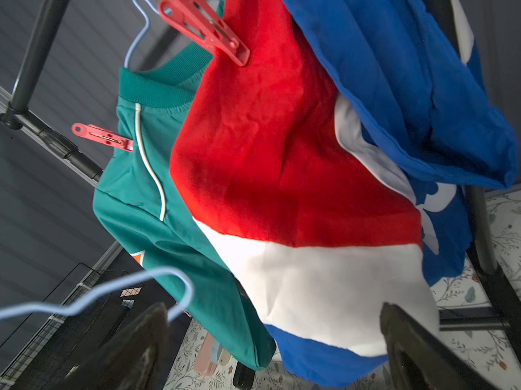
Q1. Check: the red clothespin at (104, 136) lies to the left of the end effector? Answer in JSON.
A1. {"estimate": true}

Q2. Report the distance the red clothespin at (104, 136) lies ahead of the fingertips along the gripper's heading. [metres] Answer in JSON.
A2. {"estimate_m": 0.170}

